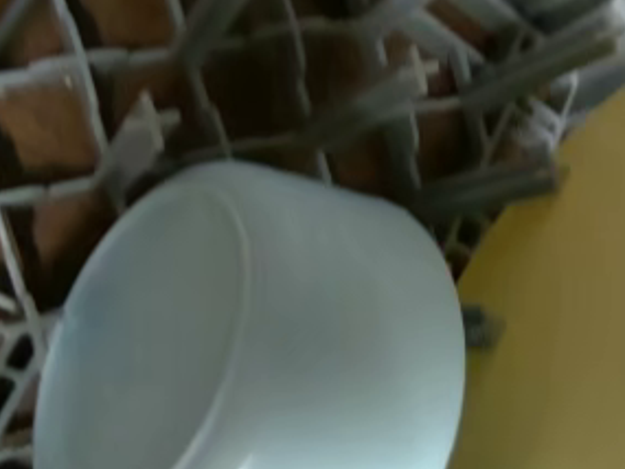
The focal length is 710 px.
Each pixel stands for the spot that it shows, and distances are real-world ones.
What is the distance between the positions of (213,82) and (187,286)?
12.5cm

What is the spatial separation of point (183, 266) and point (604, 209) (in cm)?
10.5

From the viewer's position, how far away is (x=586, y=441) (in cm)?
13.2

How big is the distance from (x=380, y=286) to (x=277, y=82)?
5.60 inches

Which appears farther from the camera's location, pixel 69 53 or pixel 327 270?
pixel 69 53

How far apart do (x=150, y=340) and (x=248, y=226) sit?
0.037 meters

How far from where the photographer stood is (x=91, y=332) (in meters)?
0.184

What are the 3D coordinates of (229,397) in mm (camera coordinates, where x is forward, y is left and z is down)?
(136, 16, 31)

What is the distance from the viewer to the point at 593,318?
0.505 feet

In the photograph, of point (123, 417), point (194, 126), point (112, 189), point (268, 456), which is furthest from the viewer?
point (194, 126)

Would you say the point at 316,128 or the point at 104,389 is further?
the point at 316,128

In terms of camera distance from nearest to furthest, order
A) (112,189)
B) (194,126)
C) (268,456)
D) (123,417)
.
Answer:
1. (268,456)
2. (123,417)
3. (112,189)
4. (194,126)

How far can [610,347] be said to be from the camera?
141 mm

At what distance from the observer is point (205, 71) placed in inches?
10.30

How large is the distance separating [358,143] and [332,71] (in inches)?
1.16

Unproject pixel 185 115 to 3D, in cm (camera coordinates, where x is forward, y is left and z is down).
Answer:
(25.7, 4.5, -4.2)

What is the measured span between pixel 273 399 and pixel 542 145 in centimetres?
22.2

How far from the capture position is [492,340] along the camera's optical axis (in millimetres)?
195

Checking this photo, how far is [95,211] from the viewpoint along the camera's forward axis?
0.781 feet

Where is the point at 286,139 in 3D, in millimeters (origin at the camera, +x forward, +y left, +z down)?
(271, 10, -35)

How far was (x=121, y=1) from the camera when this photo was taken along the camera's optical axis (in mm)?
253

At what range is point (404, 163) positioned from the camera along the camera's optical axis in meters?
0.284
